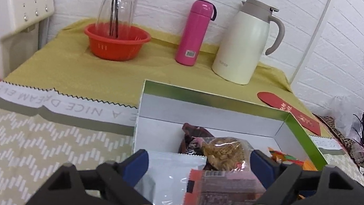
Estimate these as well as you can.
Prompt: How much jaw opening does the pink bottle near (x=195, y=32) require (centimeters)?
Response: 6cm

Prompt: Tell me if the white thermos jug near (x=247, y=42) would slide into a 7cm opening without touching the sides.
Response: no

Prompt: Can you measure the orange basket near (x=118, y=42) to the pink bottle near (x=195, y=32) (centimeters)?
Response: 23cm

